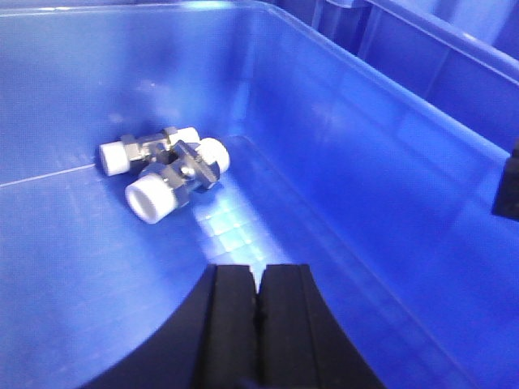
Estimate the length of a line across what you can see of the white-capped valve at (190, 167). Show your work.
Real size ≈ 10.8 cm
Opposite edges: (135, 213), (221, 142)
Size in pixels = √((221 - 135)² + (213 - 142)²) = 112 px
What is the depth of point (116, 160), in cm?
35.9
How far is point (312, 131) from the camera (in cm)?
37.9
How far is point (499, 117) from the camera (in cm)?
37.6
